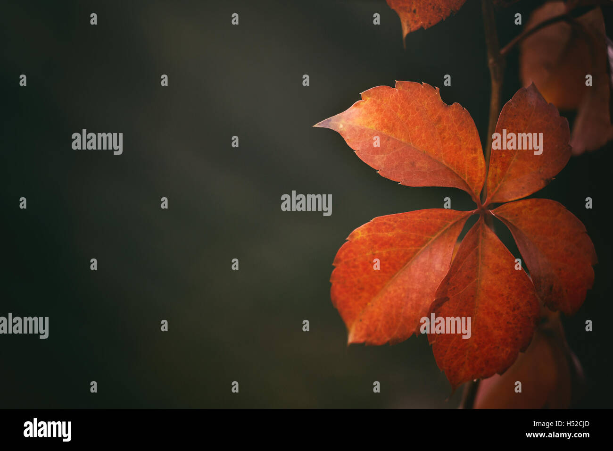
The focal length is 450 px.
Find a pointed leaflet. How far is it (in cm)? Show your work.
Location: (485, 308)
Edge pixels: (474, 379), (482, 216)
Size in the image = √((482 - 474)² + (379 - 216)²) = 163 px
True size ≈ 6.8 cm
Depth = focal length · true size / size in the image = 450 · 6.8 / 163 = 18.8 cm
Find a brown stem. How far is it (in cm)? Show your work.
Location: (547, 23)
Edge pixels: (500, 50), (594, 5)
Size in the image = √((594 - 500)² + (50 - 5)²) = 104 px
True size ≈ 5.0 cm
Depth = focal length · true size / size in the image = 450 · 5.0 / 104 = 21.6 cm
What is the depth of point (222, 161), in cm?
23.4
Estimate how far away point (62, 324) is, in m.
0.24
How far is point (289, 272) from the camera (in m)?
0.24
